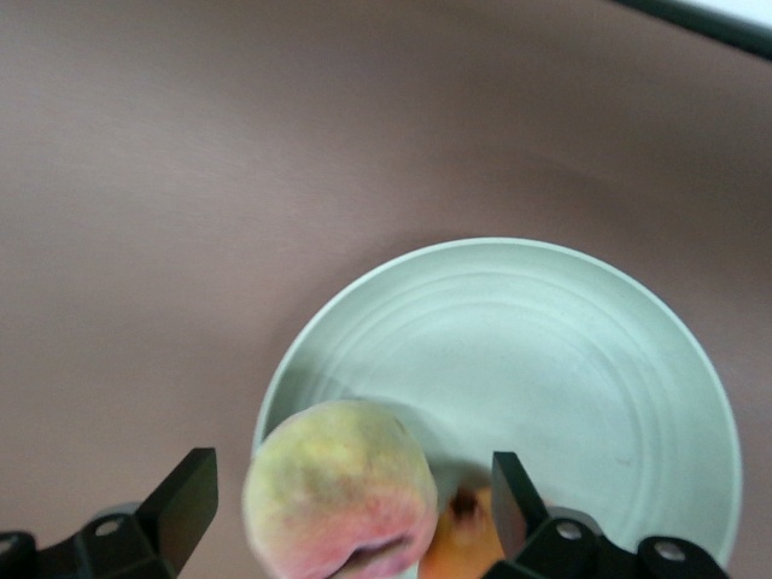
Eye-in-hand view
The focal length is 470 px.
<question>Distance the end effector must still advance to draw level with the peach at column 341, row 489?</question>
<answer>2.0 centimeters in the pointing direction.</answer>
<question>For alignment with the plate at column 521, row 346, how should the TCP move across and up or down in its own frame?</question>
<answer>Shift it 7.9 centimeters to the right and 2.2 centimeters up.</answer>
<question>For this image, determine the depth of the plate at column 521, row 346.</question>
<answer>It's 23.9 centimeters away.</answer>
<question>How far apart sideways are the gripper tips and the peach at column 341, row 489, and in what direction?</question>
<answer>About 0.8 centimeters to the left.</answer>
